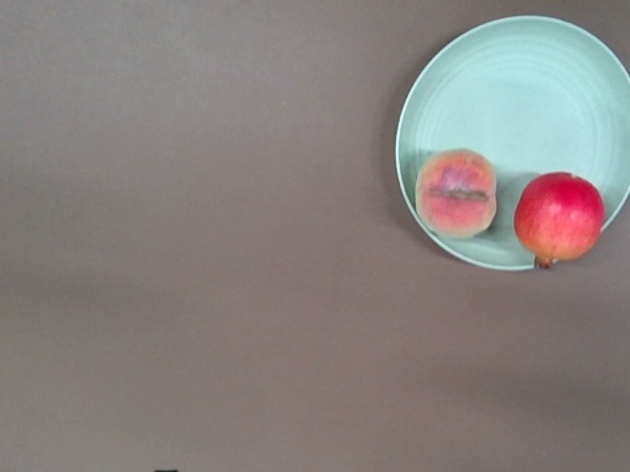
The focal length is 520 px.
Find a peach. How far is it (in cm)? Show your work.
Pixel: (455, 185)
Edge pixels: (455, 150), (455, 237)
Span in pixels = 237 − 150 = 87 px
Physical span ≈ 7.7 cm
Depth = focal length × physical span ÷ span in pixels = 520 × 7.7 ÷ 87 = 46.0 cm
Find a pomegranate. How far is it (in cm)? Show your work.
Pixel: (559, 215)
Edge pixels: (518, 237), (599, 196)
Span in pixels = √((599 − 518)² + (237 − 196)²) = 91 px
Physical span ≈ 7.7 cm
Depth = focal length × physical span ÷ span in pixels = 520 × 7.7 ÷ 91 = 44.0 cm
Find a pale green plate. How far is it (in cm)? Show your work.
Pixel: (526, 91)
Edge pixels: (406, 200), (628, 79)
Span in pixels = √((628 − 406)² + (200 − 79)²) = 253 px
Physical span ≈ 22.6 cm
Depth = focal length × physical span ÷ span in pixels = 520 × 22.6 ÷ 253 = 46.5 cm
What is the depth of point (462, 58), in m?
0.47
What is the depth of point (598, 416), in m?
0.57
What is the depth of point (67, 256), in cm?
55.1
